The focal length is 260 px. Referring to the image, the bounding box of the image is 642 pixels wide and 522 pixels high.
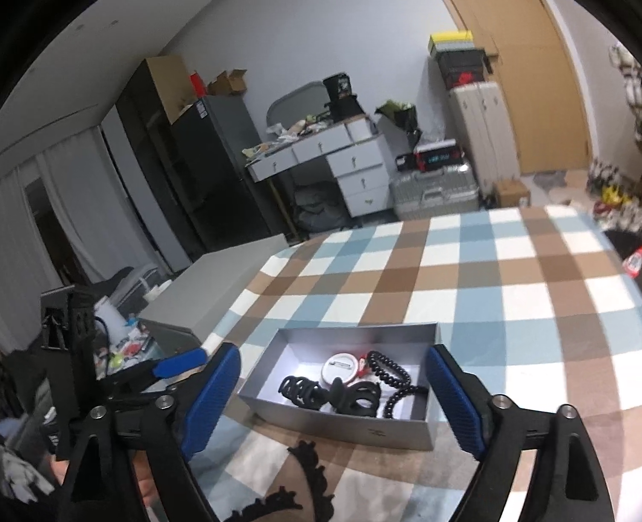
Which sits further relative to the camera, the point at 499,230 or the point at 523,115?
the point at 523,115

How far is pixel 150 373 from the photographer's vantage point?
0.192 m

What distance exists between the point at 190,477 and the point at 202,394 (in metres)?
0.034

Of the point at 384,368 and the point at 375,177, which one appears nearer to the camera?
the point at 384,368

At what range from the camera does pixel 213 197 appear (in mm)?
2123

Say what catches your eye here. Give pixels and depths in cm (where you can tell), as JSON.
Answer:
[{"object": "black bead bracelet", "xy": [388, 371]}, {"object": "white round badge", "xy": [338, 369], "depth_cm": 26.1}, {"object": "black lacy headband", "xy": [315, 469], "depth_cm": 18.3}, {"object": "open grey box", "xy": [349, 426], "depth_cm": 17.3}]

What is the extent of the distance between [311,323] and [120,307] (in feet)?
4.926

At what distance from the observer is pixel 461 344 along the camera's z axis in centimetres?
24.5

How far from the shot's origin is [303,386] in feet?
0.771

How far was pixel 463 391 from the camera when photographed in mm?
73

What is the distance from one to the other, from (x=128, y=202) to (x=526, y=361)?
358.4 cm

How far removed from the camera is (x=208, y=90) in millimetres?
1868

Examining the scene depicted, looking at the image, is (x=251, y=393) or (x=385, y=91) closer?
(x=251, y=393)

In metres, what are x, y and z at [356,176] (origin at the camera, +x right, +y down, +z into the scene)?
(0.226, -0.549, 1.627)

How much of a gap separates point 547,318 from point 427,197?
1.190 meters

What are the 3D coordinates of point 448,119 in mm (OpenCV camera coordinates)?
(920, -1056, 1568)

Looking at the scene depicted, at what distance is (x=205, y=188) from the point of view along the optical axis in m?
2.094

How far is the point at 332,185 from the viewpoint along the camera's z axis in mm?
2003
